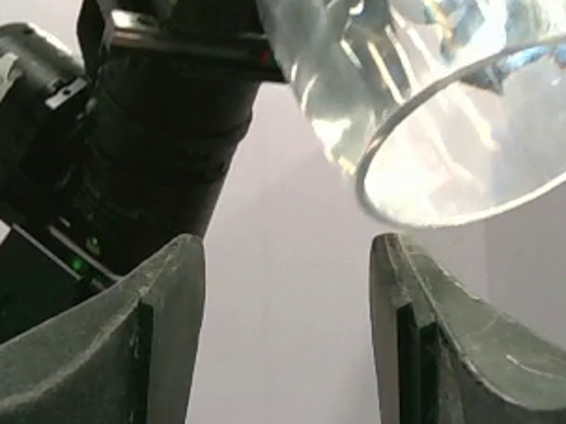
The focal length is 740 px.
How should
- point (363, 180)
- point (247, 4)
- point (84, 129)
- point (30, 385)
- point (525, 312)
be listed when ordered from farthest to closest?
point (525, 312) → point (84, 129) → point (247, 4) → point (363, 180) → point (30, 385)

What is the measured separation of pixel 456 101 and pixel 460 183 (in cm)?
1.7

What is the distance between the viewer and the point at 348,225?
0.88 meters

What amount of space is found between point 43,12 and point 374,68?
776 mm

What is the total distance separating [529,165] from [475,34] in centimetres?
4.1

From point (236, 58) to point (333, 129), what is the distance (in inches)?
3.69

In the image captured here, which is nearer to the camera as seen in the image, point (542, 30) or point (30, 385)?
point (30, 385)

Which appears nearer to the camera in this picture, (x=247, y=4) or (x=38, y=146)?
(x=247, y=4)

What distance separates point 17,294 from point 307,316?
58.5 centimetres

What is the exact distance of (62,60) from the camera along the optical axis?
29.9 centimetres

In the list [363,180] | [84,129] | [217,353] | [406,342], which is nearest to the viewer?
[406,342]

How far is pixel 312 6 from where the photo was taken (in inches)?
5.32

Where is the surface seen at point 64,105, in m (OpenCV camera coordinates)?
(-0.084, -0.041, 0.285)

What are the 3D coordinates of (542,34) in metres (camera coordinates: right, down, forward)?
(0.041, -0.028, 0.111)

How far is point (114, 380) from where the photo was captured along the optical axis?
0.08 metres

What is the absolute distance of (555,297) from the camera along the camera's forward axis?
2.700 ft

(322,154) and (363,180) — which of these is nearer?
(363,180)

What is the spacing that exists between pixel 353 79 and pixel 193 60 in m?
0.10

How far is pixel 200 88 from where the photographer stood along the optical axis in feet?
0.80

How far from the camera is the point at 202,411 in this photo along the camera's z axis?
786 mm

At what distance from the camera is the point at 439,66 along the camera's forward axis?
115 mm

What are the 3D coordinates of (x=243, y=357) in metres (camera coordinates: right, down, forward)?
(-0.041, 0.156, 0.810)

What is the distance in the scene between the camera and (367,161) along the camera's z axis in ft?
0.42
